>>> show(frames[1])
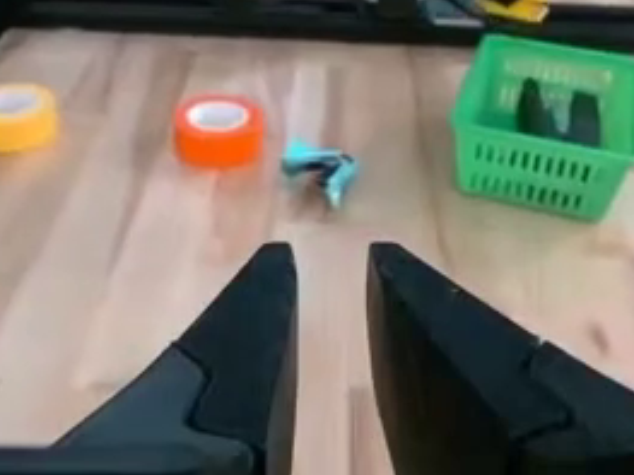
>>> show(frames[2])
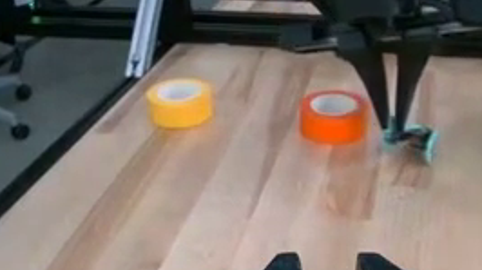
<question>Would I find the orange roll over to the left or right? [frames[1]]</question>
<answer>left</answer>
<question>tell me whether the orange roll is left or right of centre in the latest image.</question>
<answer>right</answer>
